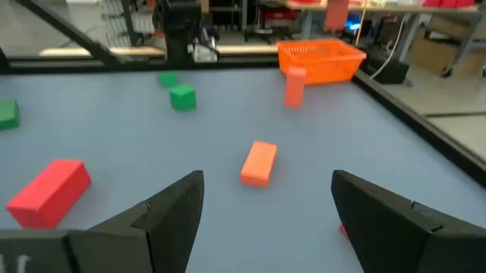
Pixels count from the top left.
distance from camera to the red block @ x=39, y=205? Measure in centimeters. It's about 20.3 centimeters away.
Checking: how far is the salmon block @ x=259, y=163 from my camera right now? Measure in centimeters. It's about 27.5 centimeters away.
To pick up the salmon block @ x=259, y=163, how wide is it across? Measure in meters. Around 0.031 meters, I'd say.
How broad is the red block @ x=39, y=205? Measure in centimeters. Roughly 4.1 centimeters.
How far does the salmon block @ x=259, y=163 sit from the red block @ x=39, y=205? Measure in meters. ~0.203 meters
